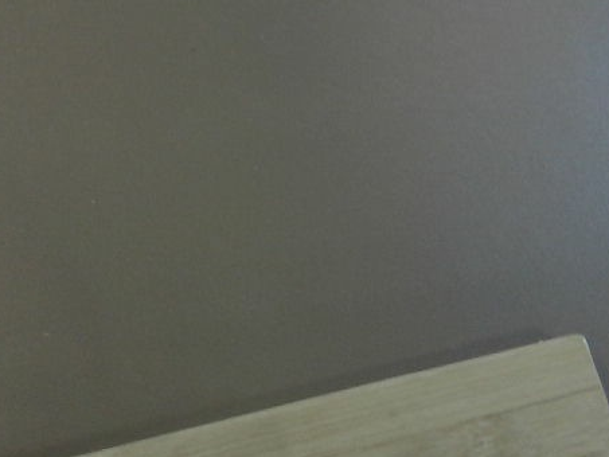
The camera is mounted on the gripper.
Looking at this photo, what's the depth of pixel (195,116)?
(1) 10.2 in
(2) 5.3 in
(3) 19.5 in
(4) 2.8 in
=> (1) 10.2 in
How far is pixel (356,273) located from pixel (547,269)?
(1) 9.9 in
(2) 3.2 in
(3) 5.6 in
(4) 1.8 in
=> (2) 3.2 in
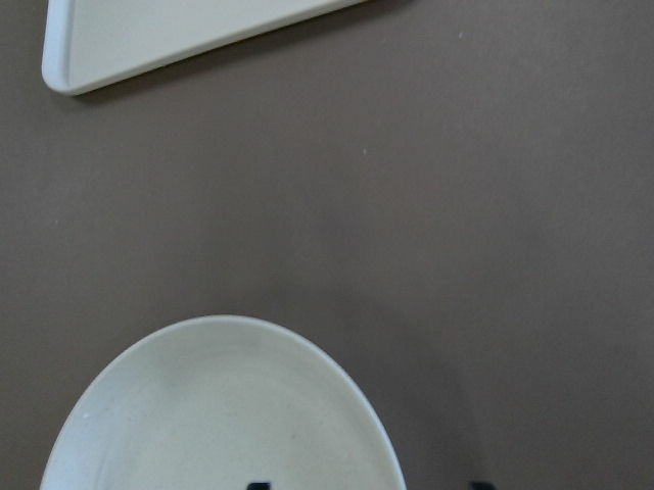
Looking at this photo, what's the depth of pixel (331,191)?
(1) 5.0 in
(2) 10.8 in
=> (2) 10.8 in
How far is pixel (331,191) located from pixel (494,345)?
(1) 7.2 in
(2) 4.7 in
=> (2) 4.7 in
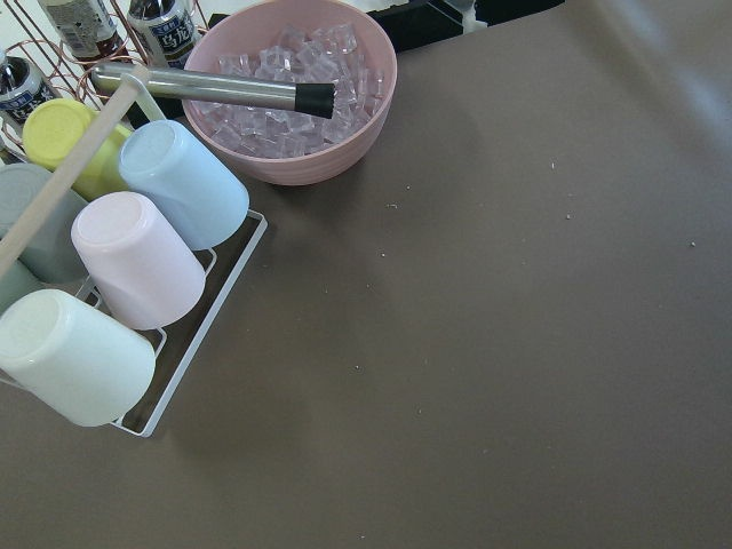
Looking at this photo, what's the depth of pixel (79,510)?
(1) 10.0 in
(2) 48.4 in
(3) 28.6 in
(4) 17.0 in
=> (4) 17.0 in
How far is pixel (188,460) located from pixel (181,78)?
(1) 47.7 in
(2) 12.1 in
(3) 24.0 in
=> (2) 12.1 in
